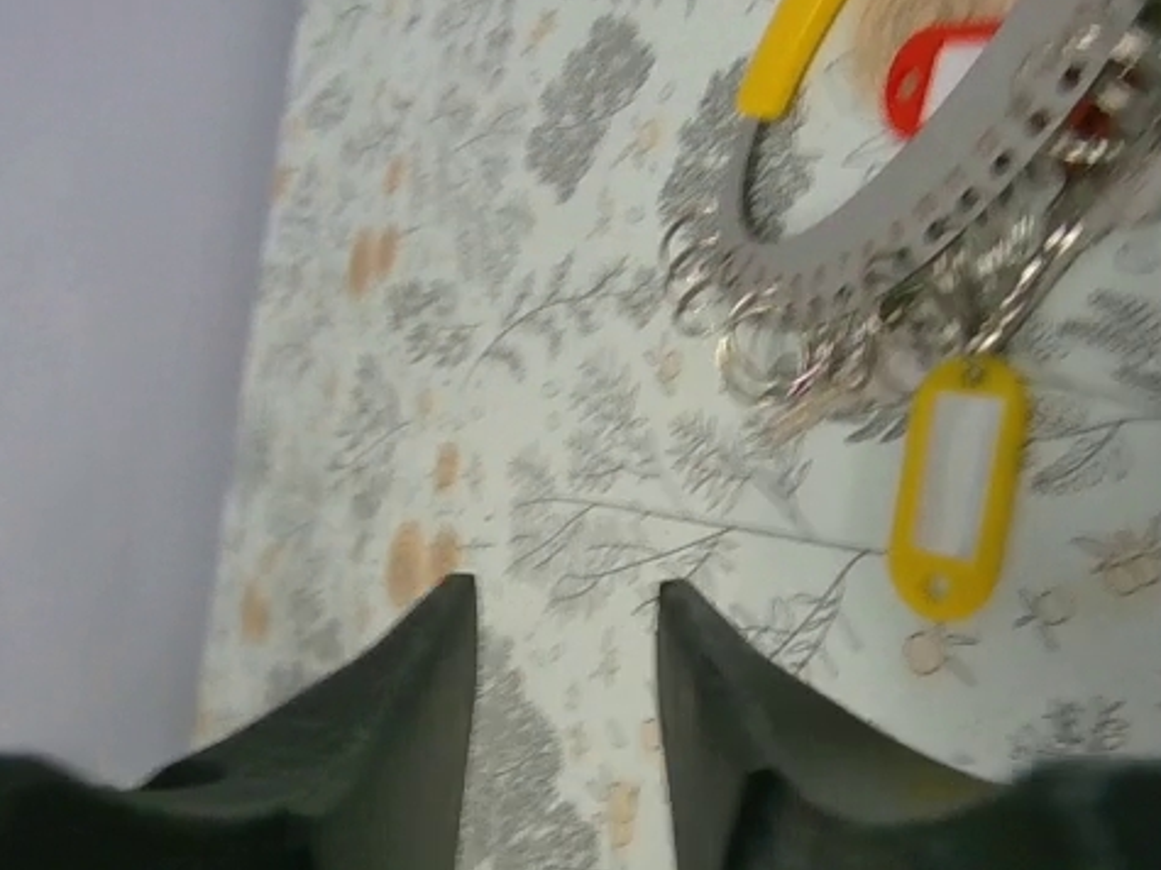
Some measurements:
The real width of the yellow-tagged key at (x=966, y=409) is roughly 2.2 cm.
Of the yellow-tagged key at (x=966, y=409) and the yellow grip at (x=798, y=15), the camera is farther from the yellow grip.
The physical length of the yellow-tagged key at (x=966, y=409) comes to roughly 4.8 cm.
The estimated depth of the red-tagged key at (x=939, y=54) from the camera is 18.3 cm.
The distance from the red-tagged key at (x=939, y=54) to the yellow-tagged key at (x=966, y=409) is 7.0 cm.
